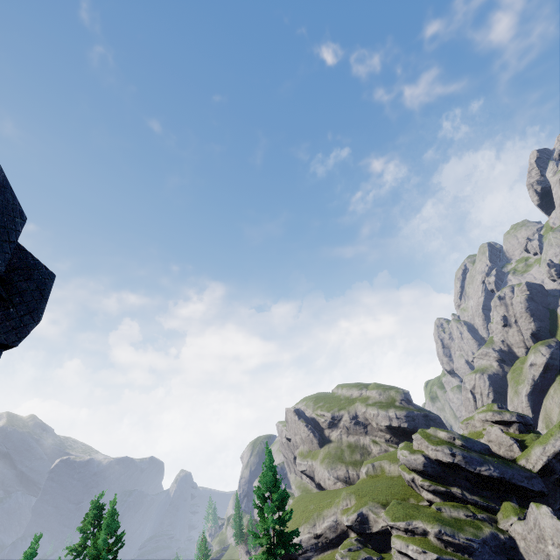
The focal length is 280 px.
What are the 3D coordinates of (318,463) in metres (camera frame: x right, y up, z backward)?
(9.50, -45.75, -69.88)

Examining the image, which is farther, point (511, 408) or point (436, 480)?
point (511, 408)

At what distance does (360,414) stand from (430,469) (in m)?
30.4

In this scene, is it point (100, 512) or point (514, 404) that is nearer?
point (100, 512)

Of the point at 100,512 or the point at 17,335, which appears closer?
the point at 17,335

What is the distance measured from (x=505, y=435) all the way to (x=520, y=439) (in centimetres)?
335

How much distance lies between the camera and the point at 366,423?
72.6m

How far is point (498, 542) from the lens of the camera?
119 feet

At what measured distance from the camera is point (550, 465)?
40469mm

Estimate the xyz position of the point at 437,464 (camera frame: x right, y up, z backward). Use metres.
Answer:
(25.07, -29.23, -44.44)

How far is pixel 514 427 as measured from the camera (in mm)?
50031

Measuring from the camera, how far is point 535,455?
137ft

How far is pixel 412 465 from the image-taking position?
4569 cm

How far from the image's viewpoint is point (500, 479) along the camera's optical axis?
132ft

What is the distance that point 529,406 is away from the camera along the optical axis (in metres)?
69.1

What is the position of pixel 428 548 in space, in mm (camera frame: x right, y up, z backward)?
(18969, -34302, -35812)

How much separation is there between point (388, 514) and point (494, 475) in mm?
16403

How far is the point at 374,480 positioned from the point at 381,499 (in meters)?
7.01

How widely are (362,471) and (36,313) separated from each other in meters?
68.9

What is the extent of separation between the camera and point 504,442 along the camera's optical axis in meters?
46.3

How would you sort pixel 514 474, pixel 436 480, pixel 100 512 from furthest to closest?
pixel 436 480, pixel 514 474, pixel 100 512

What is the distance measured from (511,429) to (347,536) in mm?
34459

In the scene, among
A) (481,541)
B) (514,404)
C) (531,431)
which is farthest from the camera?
(514,404)
